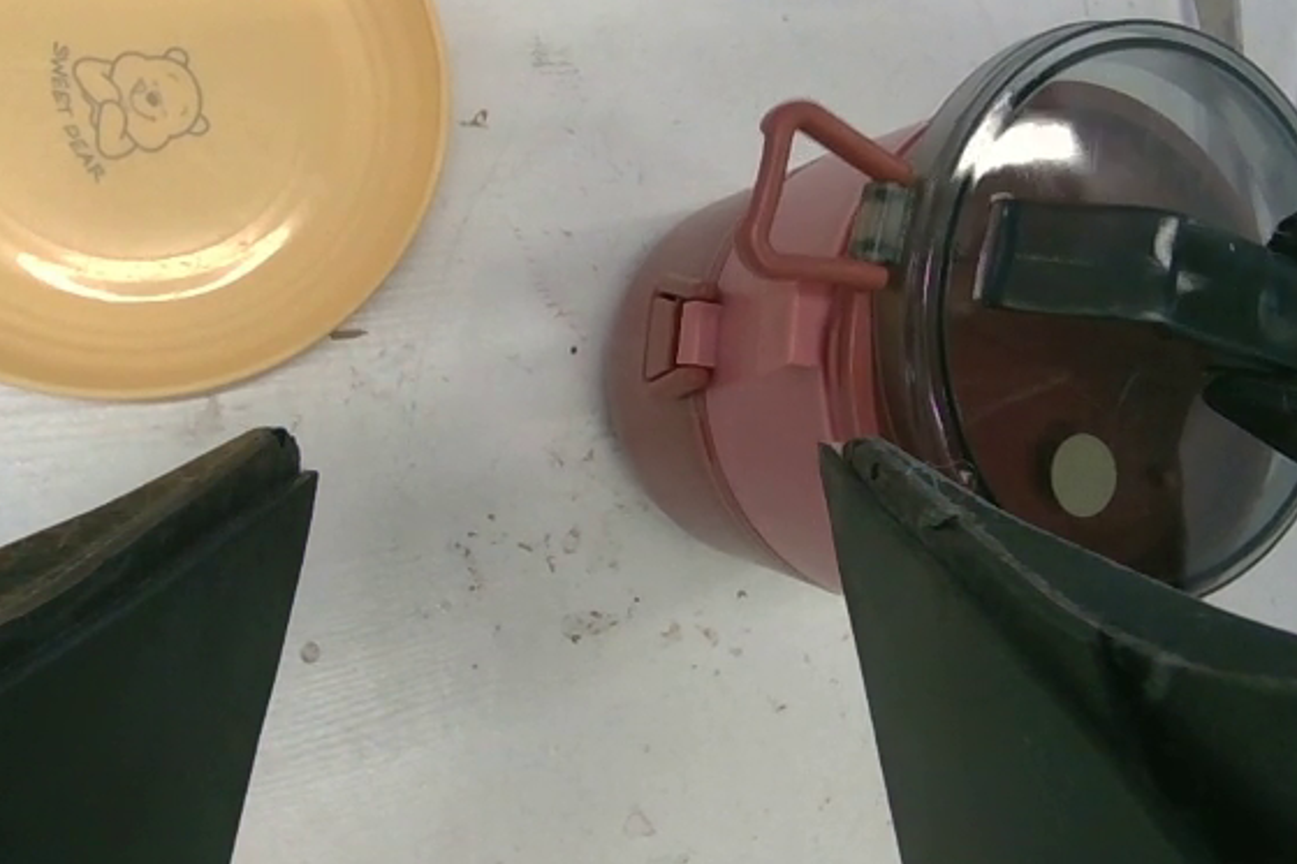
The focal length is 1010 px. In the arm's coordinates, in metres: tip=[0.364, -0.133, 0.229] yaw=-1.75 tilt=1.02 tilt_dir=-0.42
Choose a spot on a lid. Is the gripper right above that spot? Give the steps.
Lid: pixel (1115, 116)
Where the gripper would land: (361, 437)
Gap right in the image ~ 0.151 m
Gap up in the image ~ 0.080 m
Image right, in the arm's axes = (cos(yaw), sin(yaw)) = (cos(-1.75), sin(-1.75)) = (-0.178, -0.984)
Image up, in the arm's axes = (-sin(yaw), cos(yaw)) = (0.984, -0.178)
Move = gap right * image right + gap up * image up = 0.151 * (-0.178, -0.984) + 0.080 * (0.984, -0.178) = (0.052, -0.163) m
Target = tip + move = (0.364, -0.133) + (0.052, -0.163) = (0.416, -0.296) m
Distance to move = sqrt(0.052**2 + (-0.163)**2) = 0.171 m
Lined up (within 0.02 m)? 0.171 >= 0.02, so no
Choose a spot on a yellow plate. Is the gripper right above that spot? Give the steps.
Yellow plate: pixel (91, 84)
Where the gripper would land: (361, 437)
Gap right in the image ~ -0.091 m
Gap up in the image ~ 0.114 m
Image right, in the arm's axes = (cos(yaw), sin(yaw)) = (cos(-1.75), sin(-1.75)) = (-0.178, -0.984)
Image up, in the arm's axes = (-sin(yaw), cos(yaw)) = (0.984, -0.178)
Move = gap right * image right + gap up * image up = -0.091 * (-0.178, -0.984) + 0.114 * (0.984, -0.178) = (0.128, 0.069) m
Target = tip + move = (0.364, -0.133) + (0.128, 0.069) = (0.492, -0.064) m
Distance to move = sqrt(0.128**2 + 0.069**2) = 0.145 m
Lined up (within 0.02 m)? 0.145 >= 0.02, so no
